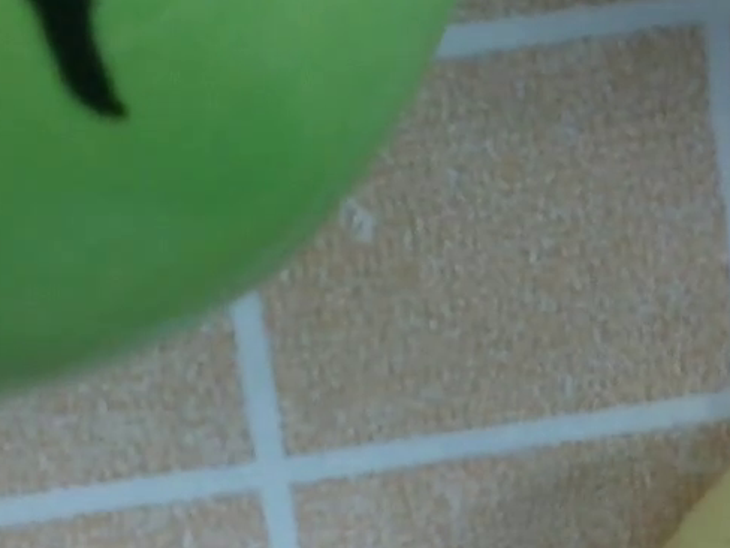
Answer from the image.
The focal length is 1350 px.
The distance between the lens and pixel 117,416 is 12.6 centimetres.
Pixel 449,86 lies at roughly 12.6 centimetres from the camera.
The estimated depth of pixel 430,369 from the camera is 12.7 centimetres.
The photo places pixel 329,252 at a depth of 12.6 centimetres.
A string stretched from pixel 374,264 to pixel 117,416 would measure 2.8 centimetres.
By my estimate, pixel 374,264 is 12.7 centimetres from the camera.
